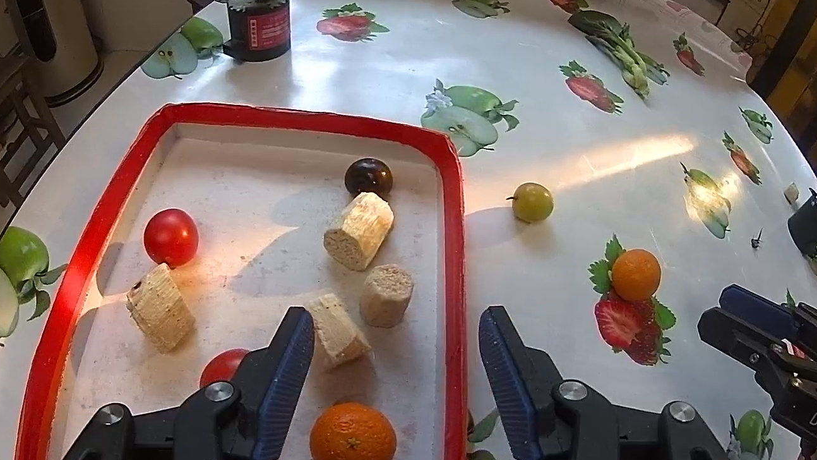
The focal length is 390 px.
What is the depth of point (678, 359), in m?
0.200
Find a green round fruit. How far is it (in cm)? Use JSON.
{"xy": [532, 201], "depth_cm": 23.7}
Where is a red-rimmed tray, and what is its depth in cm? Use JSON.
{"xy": [65, 309], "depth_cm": 14.5}
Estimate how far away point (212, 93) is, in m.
0.288
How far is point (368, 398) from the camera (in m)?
0.172
